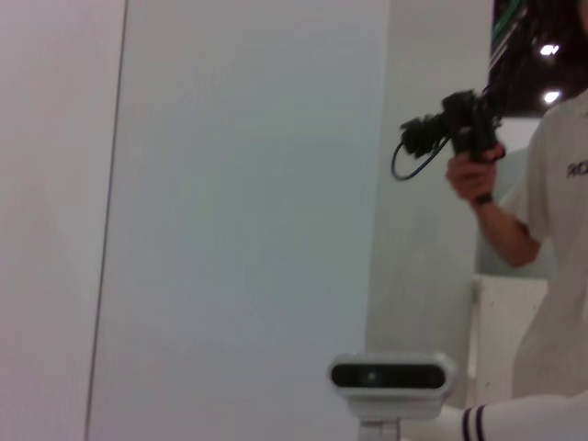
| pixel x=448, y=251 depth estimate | 1.818 m. |
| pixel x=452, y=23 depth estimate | 1.799 m. |
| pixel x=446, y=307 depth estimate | 1.816 m. |
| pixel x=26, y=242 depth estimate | 0.637 m. |
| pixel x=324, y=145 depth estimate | 0.806 m. |
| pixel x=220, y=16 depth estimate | 0.844 m. |
